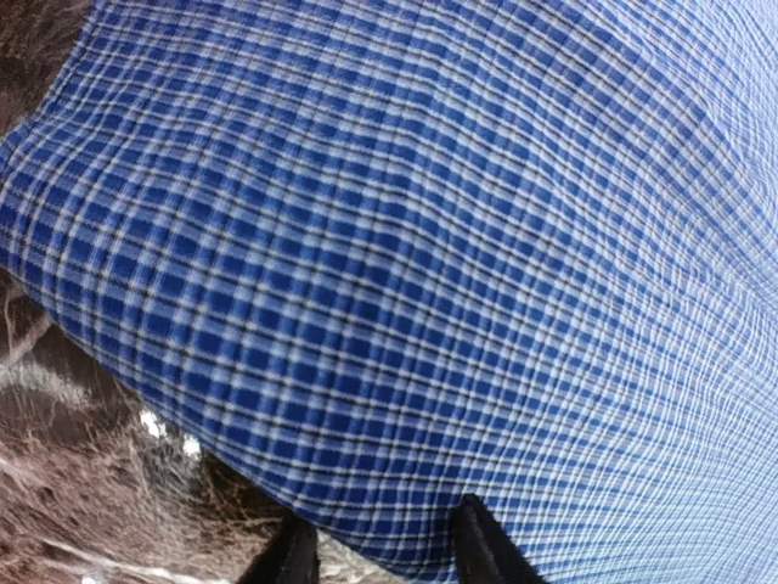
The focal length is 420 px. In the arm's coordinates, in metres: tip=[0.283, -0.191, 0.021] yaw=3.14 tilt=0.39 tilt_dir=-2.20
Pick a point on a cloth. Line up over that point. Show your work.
Cloth: at (422, 254)
Where the gripper would land: (388, 514)
Error right in the picture: about 0.009 m
Error up in the picture: about 0.062 m
Picture right, in the arm's axes = (cos(yaw), sin(yaw)) = (cos(3.14), sin(3.14)) = (-1.000, 0.002)
Picture up, in the arm's axes = (-sin(yaw), cos(yaw)) = (-0.002, -1.000)
Move = error right * picture right + error up * picture up = 0.009 * (-1.000, 0.002) + 0.062 * (-0.002, -1.000) = (-0.009, -0.062) m
Target = tip + move = (0.283, -0.191) + (-0.009, -0.062) = (0.274, -0.253) m
Distance to move = sqrt((-0.009)^2 + (-0.062)^2) = 0.063 m
Already lined up (within 0.02 m)? 0.063 >= 0.02, so no
